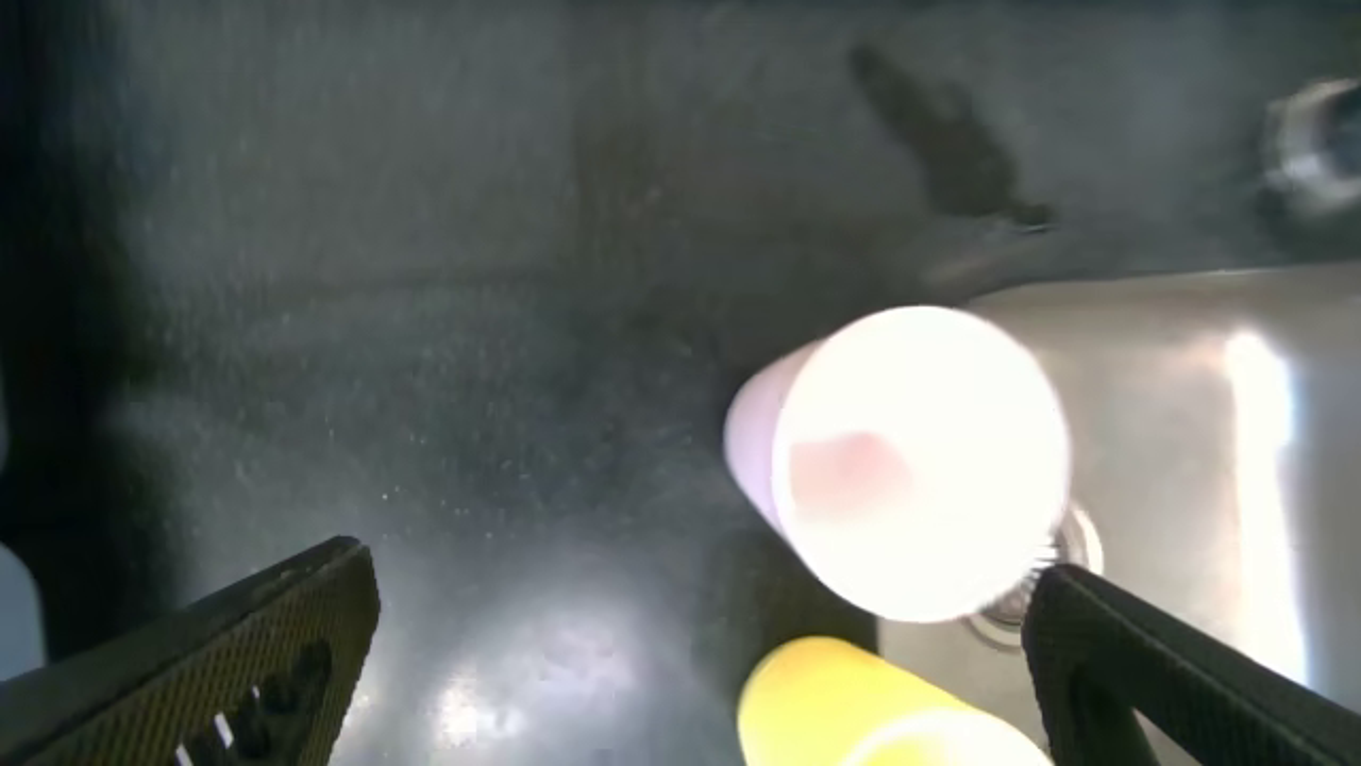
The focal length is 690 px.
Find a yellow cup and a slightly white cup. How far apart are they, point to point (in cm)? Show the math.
Yellow cup: at (838, 709), depth ≈ 18.7 cm
Slightly white cup: at (919, 530), depth ≈ 19.2 cm
Difference across the image ≈ 5.3 cm
Depth difference = 19.2 - 18.7 = 0.5 cm
Total distance = √(difference across the image² + depth difference²) = √(5.3² + 0.5²) = 5.3 cm
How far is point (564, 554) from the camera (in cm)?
22.9
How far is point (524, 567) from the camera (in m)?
0.226
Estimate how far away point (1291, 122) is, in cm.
30.6
